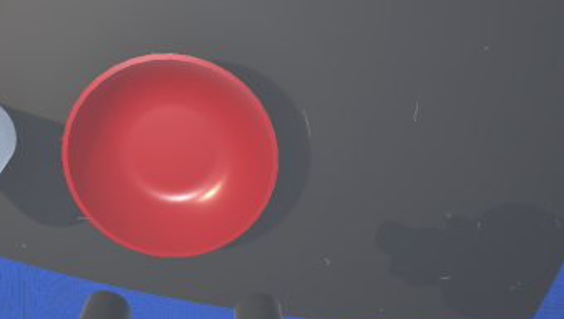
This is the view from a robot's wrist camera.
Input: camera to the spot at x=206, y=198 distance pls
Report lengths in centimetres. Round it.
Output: 28 cm.
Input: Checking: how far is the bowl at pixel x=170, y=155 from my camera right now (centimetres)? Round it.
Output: 27 cm.
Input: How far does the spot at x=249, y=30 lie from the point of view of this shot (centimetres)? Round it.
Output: 25 cm.
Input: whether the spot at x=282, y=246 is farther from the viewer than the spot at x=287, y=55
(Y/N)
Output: Y.
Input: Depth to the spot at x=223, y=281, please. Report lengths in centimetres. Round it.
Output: 31 cm.
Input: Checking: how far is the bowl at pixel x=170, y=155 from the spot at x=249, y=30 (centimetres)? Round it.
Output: 9 cm.
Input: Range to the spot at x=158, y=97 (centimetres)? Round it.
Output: 26 cm.
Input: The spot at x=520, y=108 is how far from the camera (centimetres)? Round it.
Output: 30 cm.
